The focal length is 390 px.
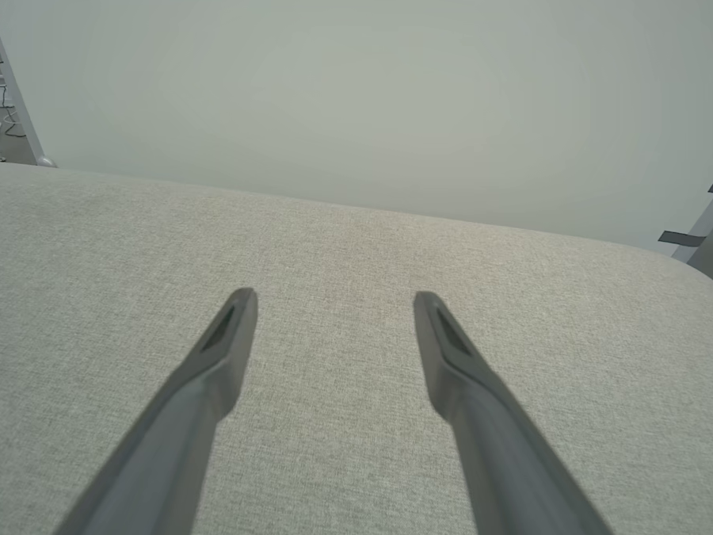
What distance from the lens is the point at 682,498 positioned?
230 millimetres

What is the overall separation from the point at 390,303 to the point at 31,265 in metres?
0.302

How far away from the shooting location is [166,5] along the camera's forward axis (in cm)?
53.5

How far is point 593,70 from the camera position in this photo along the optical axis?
1.726 ft

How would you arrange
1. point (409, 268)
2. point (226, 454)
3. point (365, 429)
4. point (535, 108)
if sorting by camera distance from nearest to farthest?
point (226, 454), point (365, 429), point (409, 268), point (535, 108)

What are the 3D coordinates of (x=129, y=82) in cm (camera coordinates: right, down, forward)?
(-37.9, -31.1, 61.4)

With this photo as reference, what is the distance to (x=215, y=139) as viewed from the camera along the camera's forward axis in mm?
656

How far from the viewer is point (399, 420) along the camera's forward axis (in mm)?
240

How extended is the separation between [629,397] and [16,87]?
3.243 feet

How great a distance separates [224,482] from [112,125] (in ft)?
2.323

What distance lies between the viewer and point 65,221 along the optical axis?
356 mm

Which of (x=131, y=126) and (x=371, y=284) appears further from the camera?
(x=131, y=126)

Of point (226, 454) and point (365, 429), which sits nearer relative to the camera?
point (226, 454)

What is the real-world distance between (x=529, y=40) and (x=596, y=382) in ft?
1.443

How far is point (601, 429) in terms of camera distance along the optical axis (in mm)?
255

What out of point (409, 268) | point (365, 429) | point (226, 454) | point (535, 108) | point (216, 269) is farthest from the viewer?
point (535, 108)

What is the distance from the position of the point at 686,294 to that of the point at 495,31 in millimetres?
376

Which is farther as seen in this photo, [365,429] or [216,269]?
[216,269]

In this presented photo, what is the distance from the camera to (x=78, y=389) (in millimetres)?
224

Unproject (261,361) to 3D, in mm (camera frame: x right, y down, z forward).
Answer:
(-63, 63, 259)

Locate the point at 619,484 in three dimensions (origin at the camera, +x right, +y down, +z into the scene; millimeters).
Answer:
(148, 123, 229)

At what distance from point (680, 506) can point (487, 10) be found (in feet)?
1.745

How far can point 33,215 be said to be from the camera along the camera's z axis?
35.9 cm
